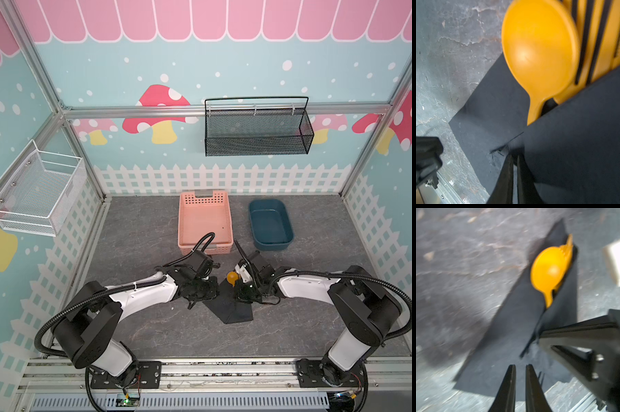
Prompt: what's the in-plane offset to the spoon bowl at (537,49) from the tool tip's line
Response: Right 0.4 in, then up 3.2 in

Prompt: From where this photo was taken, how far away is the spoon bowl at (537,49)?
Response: 2.1 in

